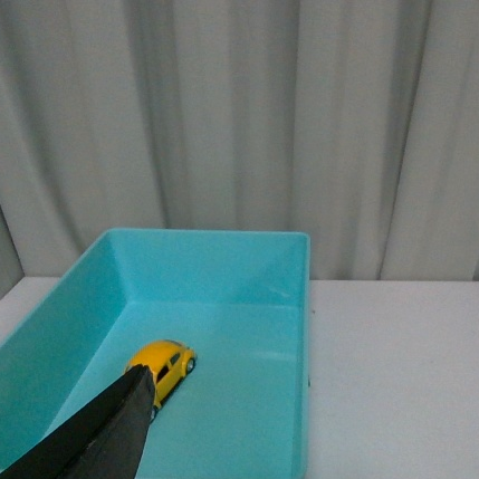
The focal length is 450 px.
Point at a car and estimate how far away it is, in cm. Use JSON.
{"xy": [170, 360], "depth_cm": 41.3}
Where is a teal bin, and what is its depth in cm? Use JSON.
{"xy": [222, 468], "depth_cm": 36.4}
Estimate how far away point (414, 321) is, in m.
0.549
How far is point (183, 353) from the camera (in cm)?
43.4
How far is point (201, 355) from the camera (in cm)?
47.9
